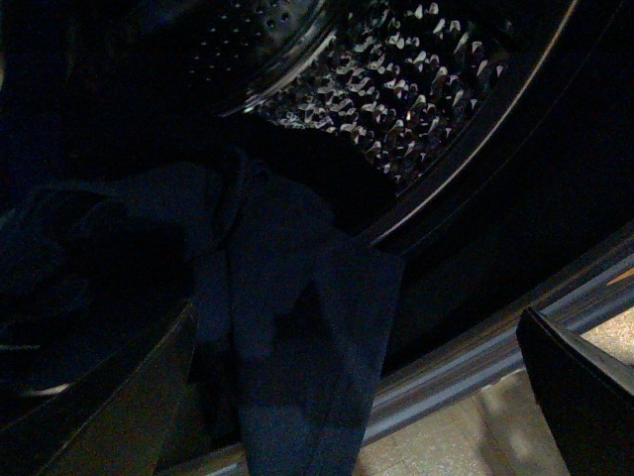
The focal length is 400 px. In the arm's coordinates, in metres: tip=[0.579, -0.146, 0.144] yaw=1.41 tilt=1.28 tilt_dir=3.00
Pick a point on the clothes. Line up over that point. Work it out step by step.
Clothes: at (288, 328)
Spot straight below the gripper: (340, 455)
Offset right in the picture ≈ -0.026 m
Offset up in the picture ≈ 0.057 m
Picture right, in the arm's axes = (cos(yaw), sin(yaw)) = (cos(1.41), sin(1.41)) = (0.160, 0.987)
Picture up, in the arm's axes = (-sin(yaw), cos(yaw)) = (-0.987, 0.160)
Move = offset right × picture right + offset up × picture up = -0.026 × (0.160, 0.987) + 0.057 × (-0.987, 0.160) = (-0.060, -0.017) m
Target = tip + move = (0.579, -0.146) + (-0.060, -0.017) = (0.519, -0.163) m
Distance to move = √((-0.060)² + (-0.017)²) = 0.062 m
Lined up before the move (within 0.02 m)? 0.062 ≥ 0.02, so no
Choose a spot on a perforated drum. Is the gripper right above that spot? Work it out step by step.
Perforated drum: at (396, 89)
Spot straight below the gripper: (340, 455)
Offset right in the picture ≈ 0.072 m
Offset up in the picture ≈ 0.357 m
Picture right, in the arm's axes = (cos(yaw), sin(yaw)) = (cos(1.41), sin(1.41)) = (0.160, 0.987)
Picture up, in the arm's axes = (-sin(yaw), cos(yaw)) = (-0.987, 0.160)
Move = offset right × picture right + offset up × picture up = 0.072 × (0.160, 0.987) + 0.357 × (-0.987, 0.160) = (-0.341, 0.128) m
Target = tip + move = (0.579, -0.146) + (-0.341, 0.128) = (0.238, -0.018) m
Distance to move = √((-0.341)² + 0.128²) = 0.364 m
Lined up (within 0.02 m)? 0.364 ≥ 0.02, so no
